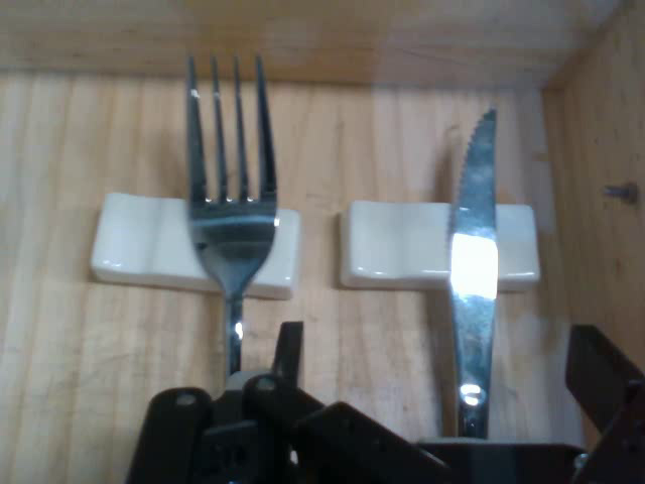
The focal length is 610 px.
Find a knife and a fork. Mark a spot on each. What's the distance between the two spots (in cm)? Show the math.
Knife: at (474, 263), depth ≈ 22.9 cm
Fork: at (232, 202), depth ≈ 22.4 cm
Offset in the image plane ≈ 9.3 cm
Depth offset = 22.9 - 22.4 = 0.5 cm
Distance = √(offset in the image plane² + depth offset²) = √(9.3² + 0.5²) = 9.3 cm
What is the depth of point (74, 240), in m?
0.24
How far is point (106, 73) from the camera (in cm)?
26.1
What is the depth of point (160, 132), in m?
0.26
